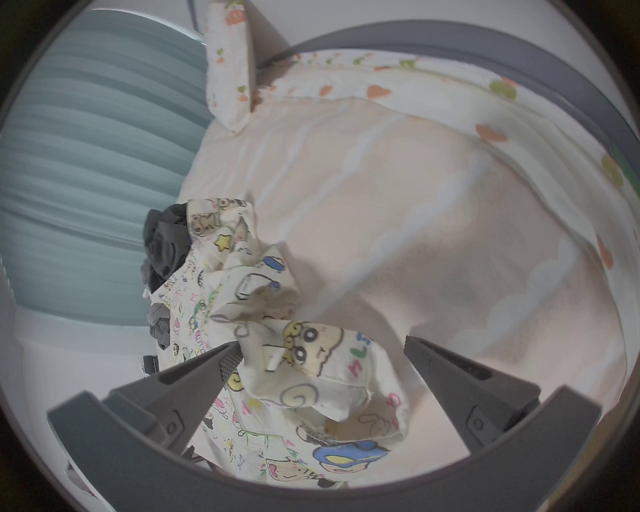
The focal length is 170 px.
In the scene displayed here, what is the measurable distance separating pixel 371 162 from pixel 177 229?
1.333 ft

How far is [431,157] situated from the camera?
0.304 feet

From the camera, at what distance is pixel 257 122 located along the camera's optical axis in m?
0.299

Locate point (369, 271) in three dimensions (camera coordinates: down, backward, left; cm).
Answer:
(1.0, -11.4, -3.4)

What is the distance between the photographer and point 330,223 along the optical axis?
0.139 metres

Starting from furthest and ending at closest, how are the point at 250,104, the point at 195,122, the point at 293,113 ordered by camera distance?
1. the point at 195,122
2. the point at 250,104
3. the point at 293,113

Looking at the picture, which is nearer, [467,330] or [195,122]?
[467,330]

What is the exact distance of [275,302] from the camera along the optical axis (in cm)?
12.9

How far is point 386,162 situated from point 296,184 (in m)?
0.094

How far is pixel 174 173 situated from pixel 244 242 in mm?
1478

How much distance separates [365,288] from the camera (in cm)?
11.4

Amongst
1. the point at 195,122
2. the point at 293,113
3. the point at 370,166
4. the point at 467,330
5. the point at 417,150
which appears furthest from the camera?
the point at 195,122

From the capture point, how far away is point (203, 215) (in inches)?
7.56

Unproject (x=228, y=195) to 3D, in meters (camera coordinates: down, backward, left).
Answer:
(-0.110, -0.280, 0.164)

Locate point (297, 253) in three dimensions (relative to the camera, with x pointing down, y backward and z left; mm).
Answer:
(-3, -154, 20)

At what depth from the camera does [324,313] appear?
12.9 centimetres

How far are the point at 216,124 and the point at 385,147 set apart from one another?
88.0 centimetres

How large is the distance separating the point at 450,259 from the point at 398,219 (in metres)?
0.041

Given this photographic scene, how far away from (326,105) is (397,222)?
0.570ft

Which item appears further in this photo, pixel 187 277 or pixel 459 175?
pixel 187 277

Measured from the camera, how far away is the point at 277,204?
0.183 metres

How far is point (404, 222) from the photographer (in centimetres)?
10.3

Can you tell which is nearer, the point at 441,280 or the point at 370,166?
the point at 441,280
